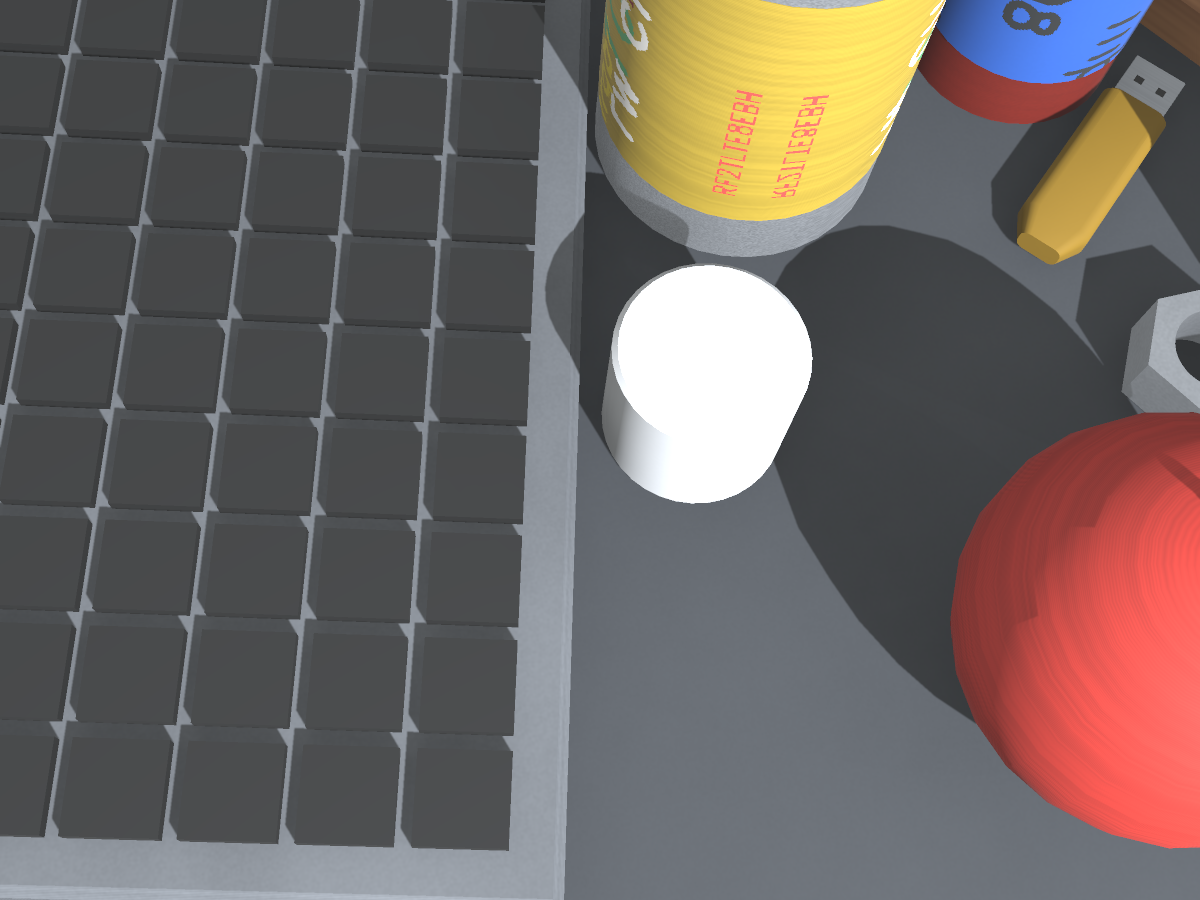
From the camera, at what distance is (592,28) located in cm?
31.9

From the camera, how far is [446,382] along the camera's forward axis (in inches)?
10.60

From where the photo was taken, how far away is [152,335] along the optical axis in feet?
0.883

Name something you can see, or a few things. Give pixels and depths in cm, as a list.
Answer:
- cylinder (703, 381): 25.5 cm

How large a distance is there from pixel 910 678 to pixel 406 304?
0.117 meters

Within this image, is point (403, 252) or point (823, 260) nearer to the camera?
point (403, 252)

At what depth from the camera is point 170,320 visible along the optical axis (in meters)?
0.274

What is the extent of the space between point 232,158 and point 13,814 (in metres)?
0.127

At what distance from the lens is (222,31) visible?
294 mm

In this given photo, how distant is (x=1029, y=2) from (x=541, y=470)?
0.131 meters

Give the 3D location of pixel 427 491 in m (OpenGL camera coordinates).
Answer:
(-0.031, -0.008, -0.265)

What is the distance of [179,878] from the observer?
0.783 feet

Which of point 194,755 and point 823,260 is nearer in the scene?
point 194,755

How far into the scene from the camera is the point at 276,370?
0.268 m

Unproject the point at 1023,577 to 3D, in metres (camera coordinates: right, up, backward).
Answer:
(0.066, -0.020, -0.226)

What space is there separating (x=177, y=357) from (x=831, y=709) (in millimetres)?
136

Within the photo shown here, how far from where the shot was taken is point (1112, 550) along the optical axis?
0.218 meters

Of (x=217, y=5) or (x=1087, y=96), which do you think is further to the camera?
(x=1087, y=96)
